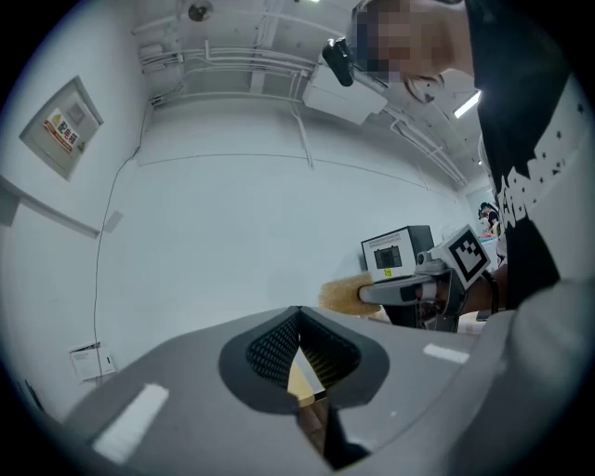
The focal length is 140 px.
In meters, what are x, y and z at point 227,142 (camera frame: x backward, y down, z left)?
(-1.058, -0.867, 0.645)

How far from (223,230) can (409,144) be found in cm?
369.6

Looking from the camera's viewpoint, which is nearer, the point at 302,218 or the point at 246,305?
the point at 246,305

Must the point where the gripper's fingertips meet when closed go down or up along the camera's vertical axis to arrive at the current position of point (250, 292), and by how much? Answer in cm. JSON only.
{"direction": "down", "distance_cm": 30.9}

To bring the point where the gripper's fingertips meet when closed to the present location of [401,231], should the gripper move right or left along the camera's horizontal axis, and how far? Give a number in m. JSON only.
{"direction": "right", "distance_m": 0.622}

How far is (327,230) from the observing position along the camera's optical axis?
1.123 metres

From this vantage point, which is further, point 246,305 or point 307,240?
point 307,240

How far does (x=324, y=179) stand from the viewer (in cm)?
125.1

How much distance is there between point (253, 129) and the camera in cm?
117.5

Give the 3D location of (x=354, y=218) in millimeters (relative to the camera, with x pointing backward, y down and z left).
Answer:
(-1238, -178, -529)

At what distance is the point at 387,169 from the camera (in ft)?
5.397

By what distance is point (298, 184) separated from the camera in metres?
1.153

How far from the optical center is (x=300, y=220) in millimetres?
1074

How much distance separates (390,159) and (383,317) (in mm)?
2199

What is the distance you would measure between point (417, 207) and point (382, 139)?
4.298 feet

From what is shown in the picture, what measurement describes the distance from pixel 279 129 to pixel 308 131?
1.130ft

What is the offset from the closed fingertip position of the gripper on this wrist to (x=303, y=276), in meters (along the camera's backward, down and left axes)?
(-0.867, 0.230, -0.034)

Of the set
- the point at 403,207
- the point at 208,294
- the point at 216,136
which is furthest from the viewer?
the point at 403,207

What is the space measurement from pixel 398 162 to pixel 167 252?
306.1 cm

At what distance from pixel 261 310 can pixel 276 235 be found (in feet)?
1.707

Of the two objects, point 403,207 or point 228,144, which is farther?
point 403,207

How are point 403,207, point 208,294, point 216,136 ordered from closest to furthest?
1. point 208,294
2. point 216,136
3. point 403,207

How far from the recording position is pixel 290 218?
1.053m

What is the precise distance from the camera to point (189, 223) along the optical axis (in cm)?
82.6

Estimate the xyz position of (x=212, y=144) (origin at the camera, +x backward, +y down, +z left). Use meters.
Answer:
(-1.012, -0.839, 0.771)

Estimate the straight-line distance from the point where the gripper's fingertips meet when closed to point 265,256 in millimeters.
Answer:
860

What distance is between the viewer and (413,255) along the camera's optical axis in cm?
66.7
